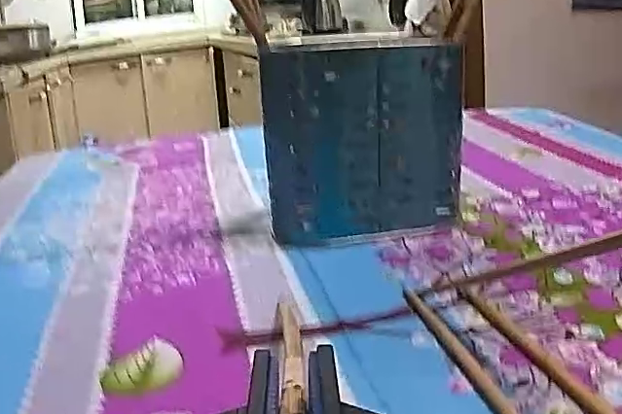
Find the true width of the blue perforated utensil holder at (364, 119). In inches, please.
5.6 inches

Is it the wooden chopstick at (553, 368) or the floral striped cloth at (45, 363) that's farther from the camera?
The floral striped cloth

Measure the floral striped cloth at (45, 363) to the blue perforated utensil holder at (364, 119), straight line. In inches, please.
10.2 inches

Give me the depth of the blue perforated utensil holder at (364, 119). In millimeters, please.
406 millimeters

